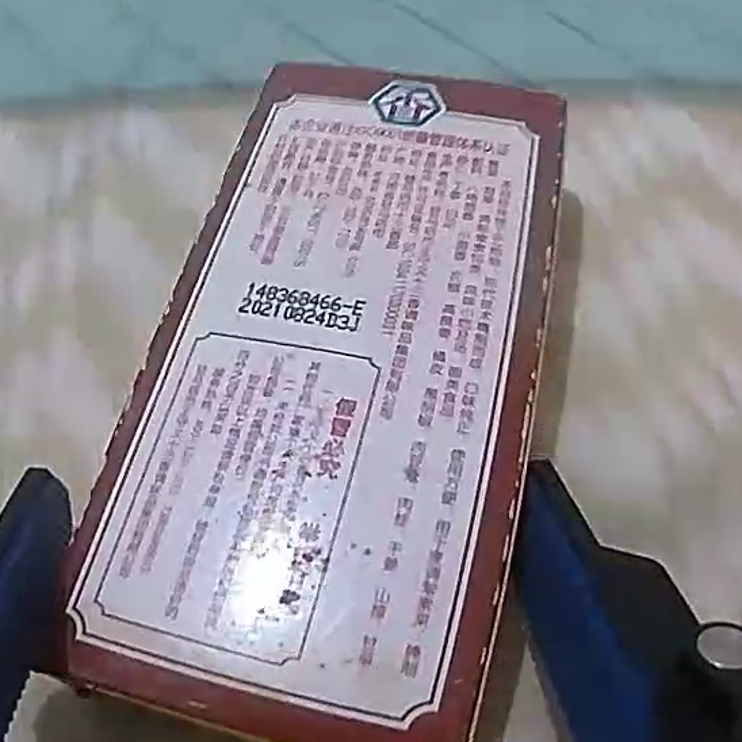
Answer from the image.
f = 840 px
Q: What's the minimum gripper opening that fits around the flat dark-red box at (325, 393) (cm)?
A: 5.5 cm
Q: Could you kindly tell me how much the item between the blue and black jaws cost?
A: Sorry, I can't tell its price.
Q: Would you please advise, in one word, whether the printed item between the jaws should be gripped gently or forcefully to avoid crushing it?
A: Gently
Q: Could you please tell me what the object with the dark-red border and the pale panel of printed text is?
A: A printed box
